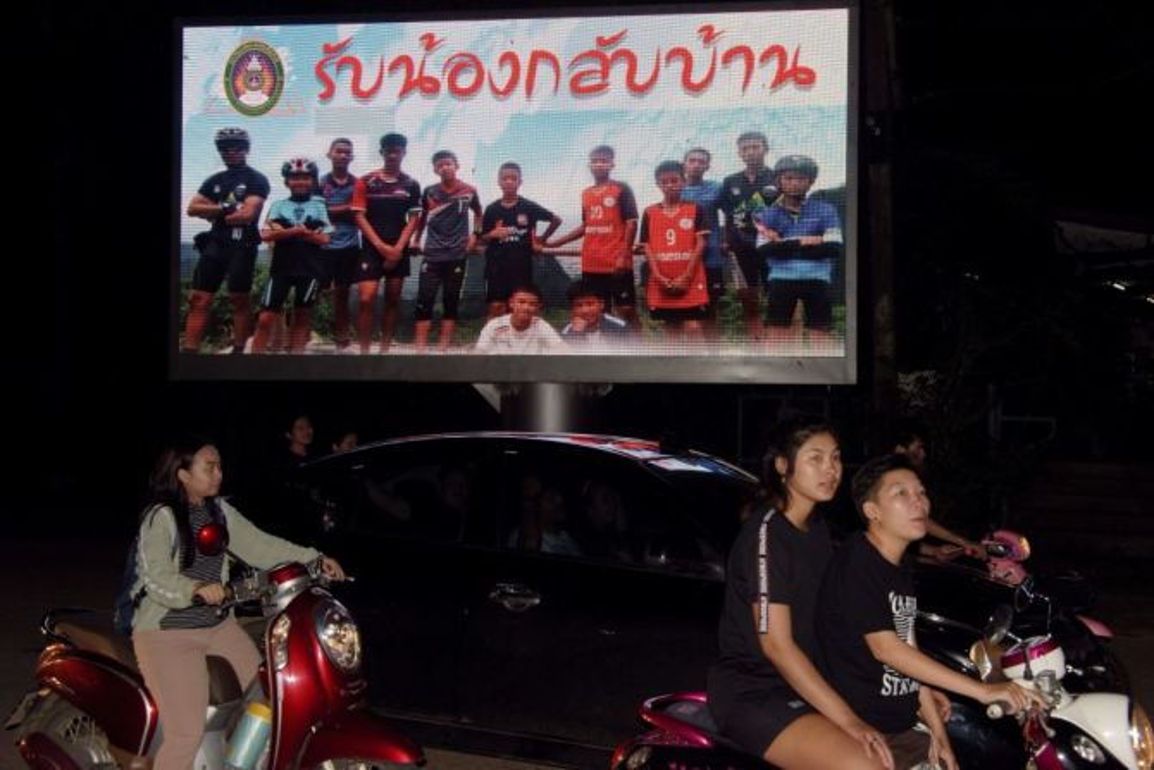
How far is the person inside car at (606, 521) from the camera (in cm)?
648.4
